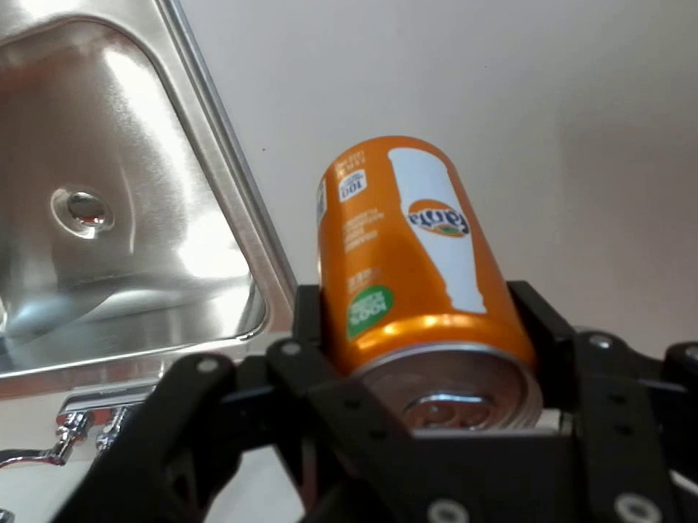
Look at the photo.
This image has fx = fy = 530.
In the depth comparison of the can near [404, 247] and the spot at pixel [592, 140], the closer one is the can near [404, 247].
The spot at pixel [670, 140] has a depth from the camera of 370 millimetres.
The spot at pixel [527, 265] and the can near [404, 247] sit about 314 millimetres from each other.
